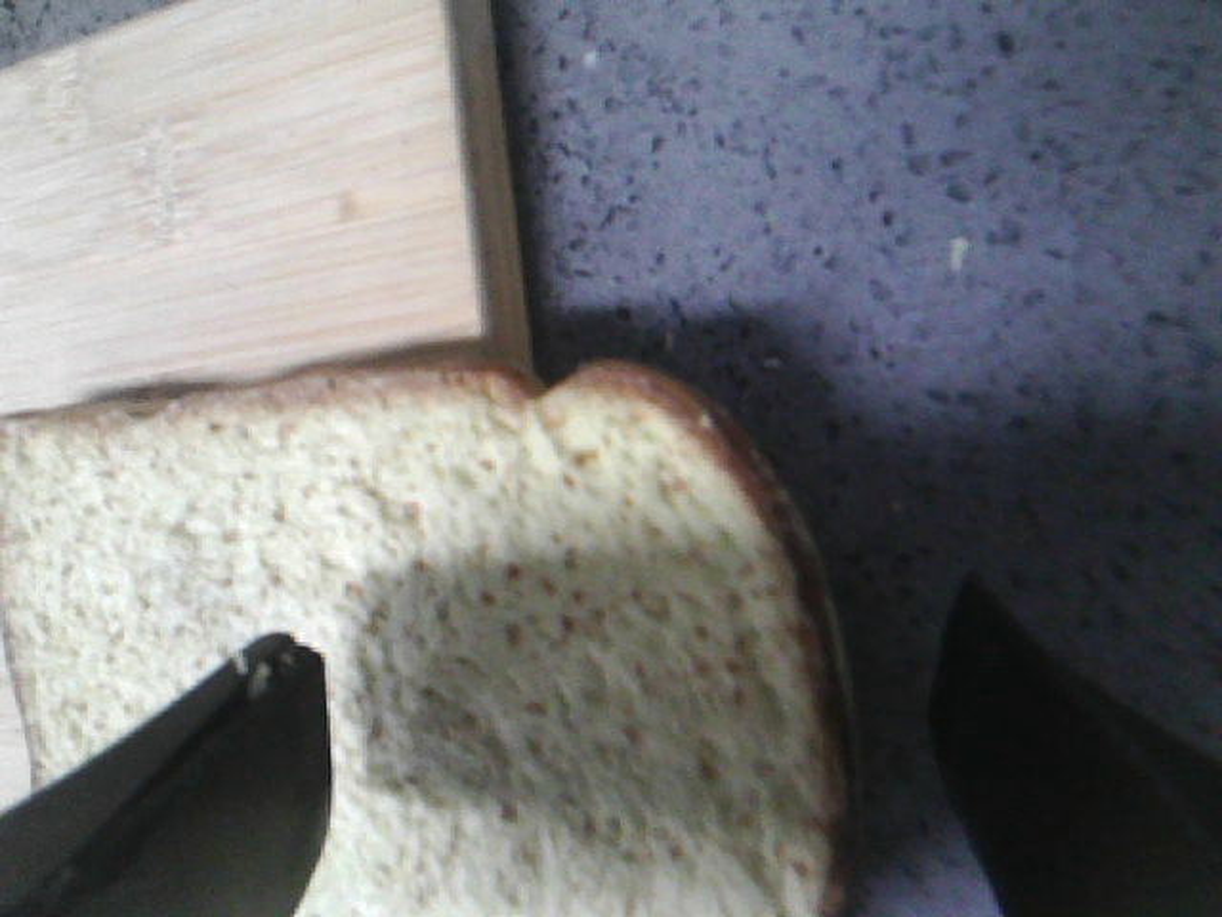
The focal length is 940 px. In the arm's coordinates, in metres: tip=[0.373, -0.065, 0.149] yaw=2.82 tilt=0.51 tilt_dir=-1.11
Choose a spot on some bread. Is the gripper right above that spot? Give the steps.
Bread: at (558, 591)
Where the gripper would land: (661, 670)
Error right in the image: about -0.014 m
Error up in the image: about 0.011 m
Image right, in the arm's axes = (cos(yaw), sin(yaw)) = (cos(2.82), sin(2.82)) = (-0.949, 0.316)
Image up, in the arm's axes = (-sin(yaw), cos(yaw)) = (-0.316, -0.949)
Move = error right * image right + error up * image up = -0.014 * (-0.949, 0.316) + 0.011 * (-0.316, -0.949) = (0.010, -0.015) m
Target = tip + move = (0.373, -0.065) + (0.010, -0.015) = (0.383, -0.080) m
Distance to move = sqrt(0.010^2 + (-0.015)^2) = 0.018 m
Lined up (within 0.02 m)? 0.018 < 0.02, so yes
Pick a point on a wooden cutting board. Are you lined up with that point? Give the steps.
Wooden cutting board: at (252, 190)
Where the gripper would land: (661, 670)
Error right in the image: about -0.077 m
Error up in the image: about 0.077 m
Image right, in the arm's axes = (cos(yaw), sin(yaw)) = (cos(2.82), sin(2.82)) = (-0.949, 0.316)
Image up, in the arm's axes = (-sin(yaw), cos(yaw)) = (-0.316, -0.949)
Move = error right * image right + error up * image up = -0.077 * (-0.949, 0.316) + 0.077 * (-0.316, -0.949) = (0.049, -0.097) m
Target = tip + move = (0.373, -0.065) + (0.049, -0.097) = (0.422, -0.162) m
Distance to move = sqrt(0.049^2 + (-0.097)^2) = 0.109 m
Lined up (within 0.02 m)? 0.109 >= 0.02, so no
